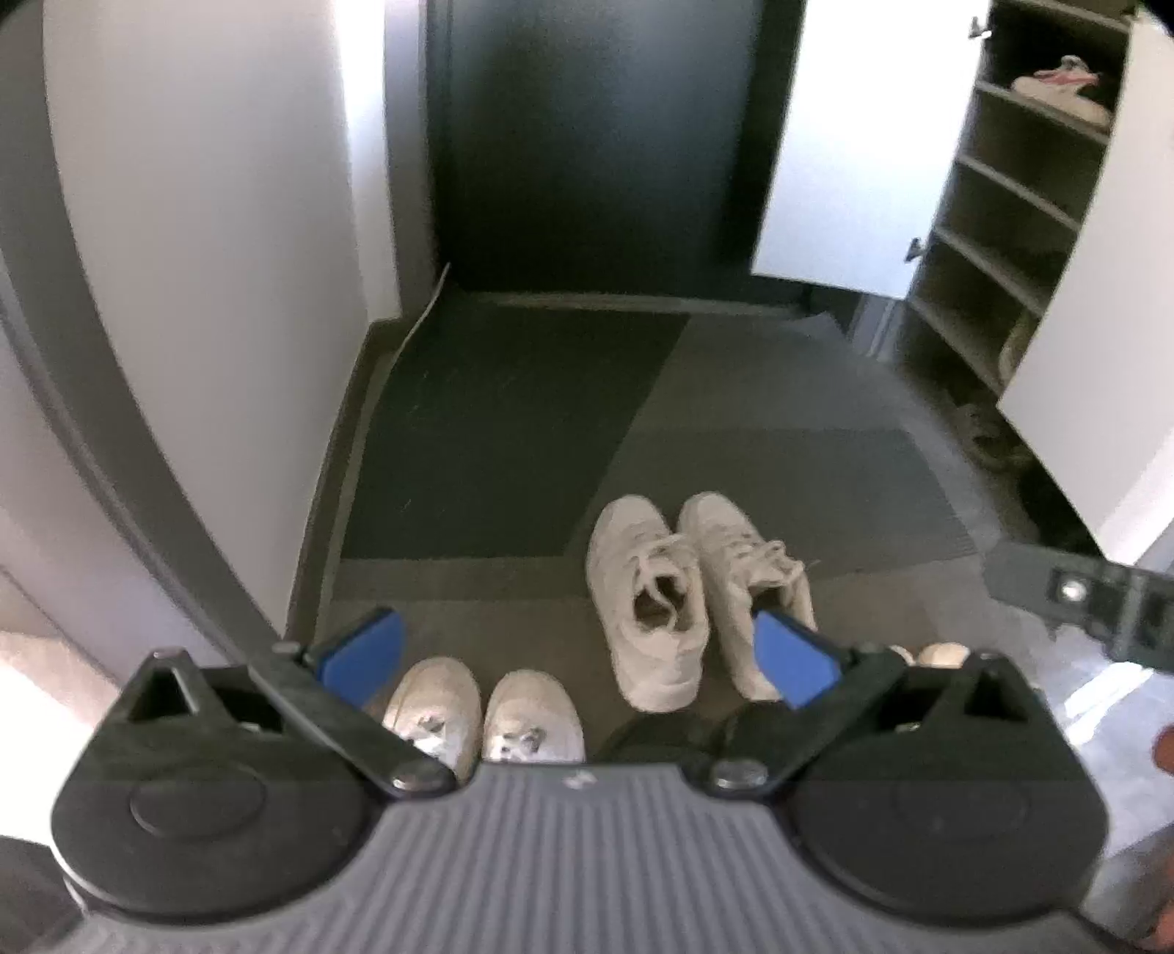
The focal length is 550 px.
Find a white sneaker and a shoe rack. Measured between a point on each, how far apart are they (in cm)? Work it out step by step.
White sneaker: pixel (642, 568), depth ~ 58.2 cm
Shoe rack: pixel (984, 260), depth ~ 75.0 cm
Offset across the image ~ 86.1 cm
Depth offset = 75.0 - 58.2 = 16.8 cm
Distance = sqrt(offset across the image**2 + depth offset**2) = sqrt(86.1**2 + 16.8**2) = 87.7 cm
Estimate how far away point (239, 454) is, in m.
0.446
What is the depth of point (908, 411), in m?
0.974
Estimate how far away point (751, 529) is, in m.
0.634
